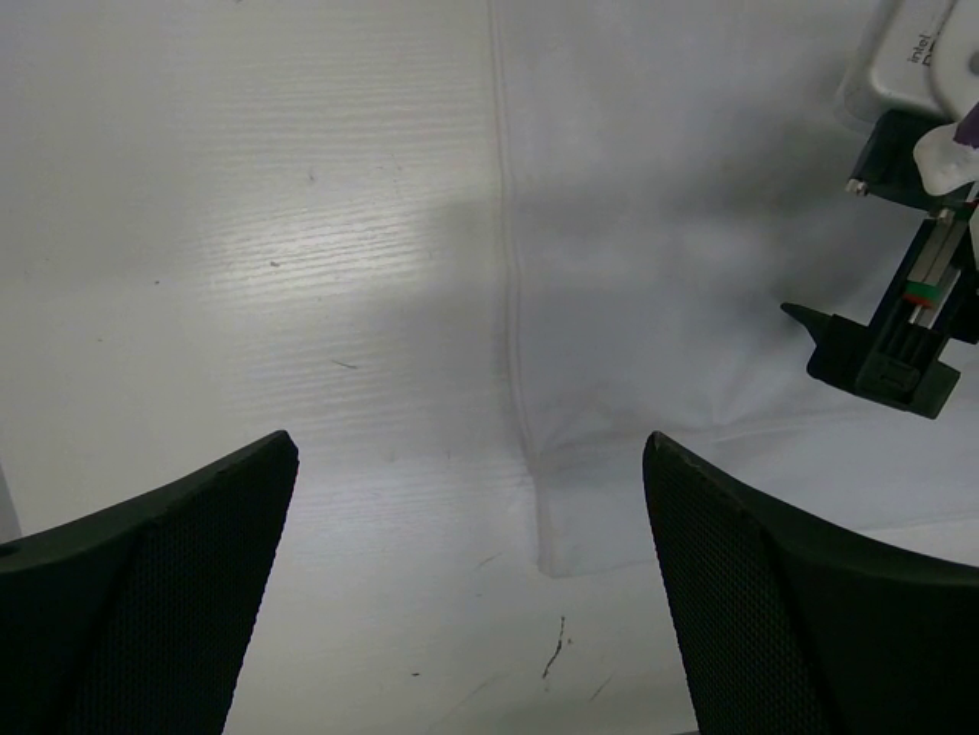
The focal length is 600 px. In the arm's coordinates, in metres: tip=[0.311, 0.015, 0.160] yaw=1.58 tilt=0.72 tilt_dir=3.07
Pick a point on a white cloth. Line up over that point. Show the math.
White cloth: pixel (678, 160)
Spot straight below the gripper: (458, 357)
Offset right in the image ≈ 0.103 m
Offset up in the image ≈ 0.094 m
Image right, in the arm's axes = (cos(yaw), sin(yaw)) = (cos(1.58), sin(1.58)) = (-0.009, 1.000)
Image up, in the arm's axes = (-sin(yaw), cos(yaw)) = (-1.000, -0.009)
Move = offset right × image right + offset up × image up = 0.103 × (-0.009, 1.000) + 0.094 × (-1.000, -0.009) = (-0.095, 0.102) m
Target = tip + move = (0.311, 0.015) + (-0.095, 0.102) = (0.216, 0.117) m
Length of the move = √((-0.095)² + 0.102²) = 0.139 m
Lined up before the move (within 0.02 m)? 0.139 ≥ 0.02, so no
